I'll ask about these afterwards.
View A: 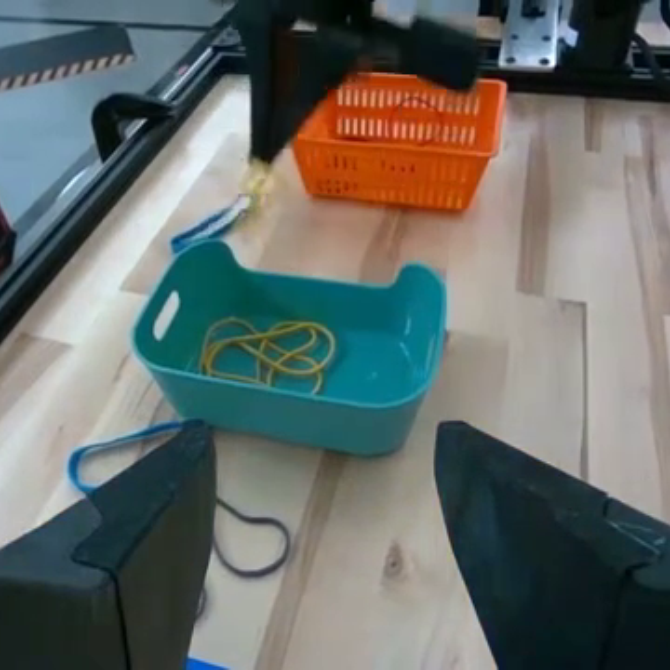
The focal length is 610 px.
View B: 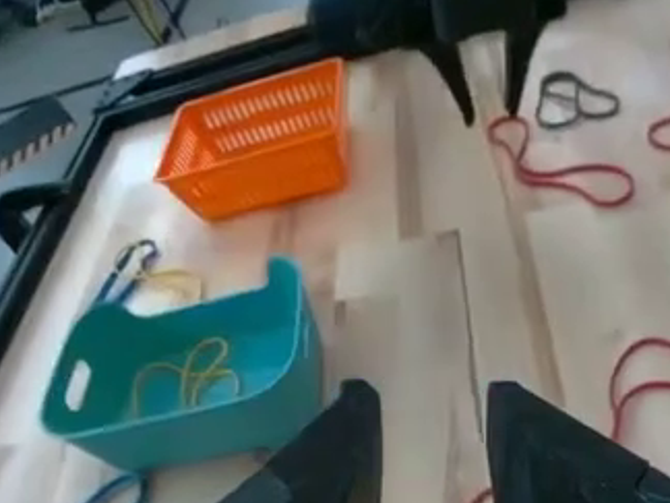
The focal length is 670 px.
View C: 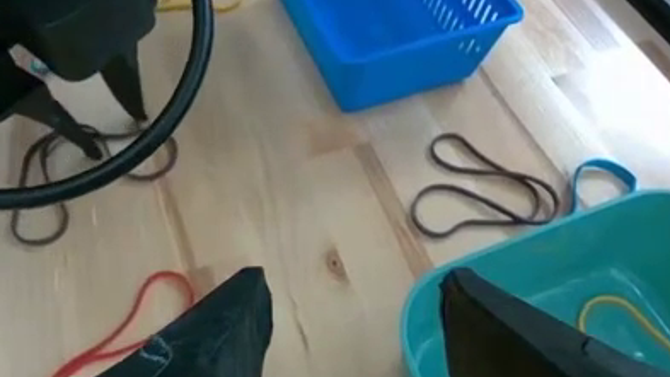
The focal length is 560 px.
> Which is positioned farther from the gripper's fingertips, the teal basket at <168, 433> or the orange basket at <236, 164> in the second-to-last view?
orange basket
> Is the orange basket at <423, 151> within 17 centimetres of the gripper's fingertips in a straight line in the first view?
no
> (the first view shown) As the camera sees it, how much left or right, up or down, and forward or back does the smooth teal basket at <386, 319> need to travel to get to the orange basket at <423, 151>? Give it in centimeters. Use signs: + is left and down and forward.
[-3.8, -11.9, 6.3]
